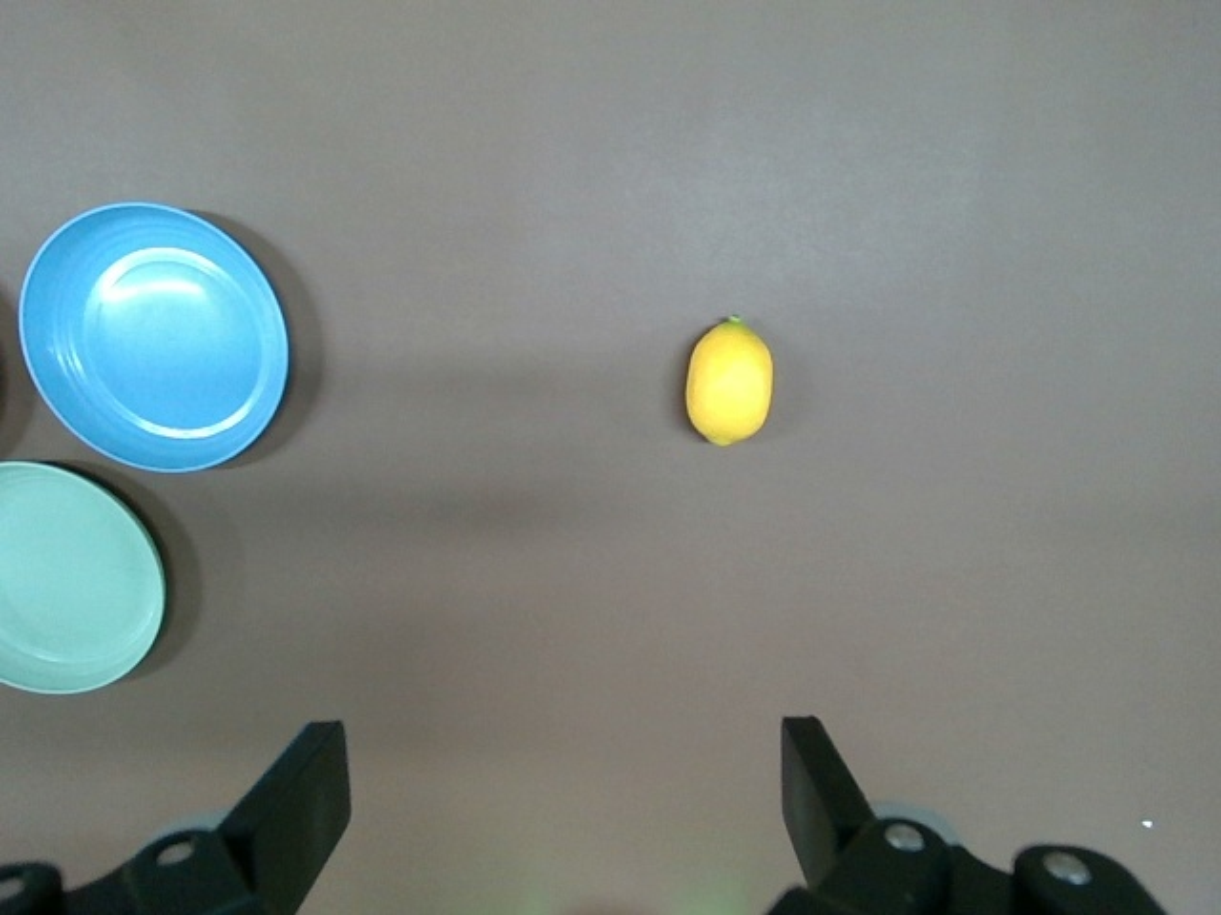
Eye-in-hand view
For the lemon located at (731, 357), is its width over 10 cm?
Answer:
Nope
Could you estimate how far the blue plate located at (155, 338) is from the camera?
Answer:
56.3 cm or so.
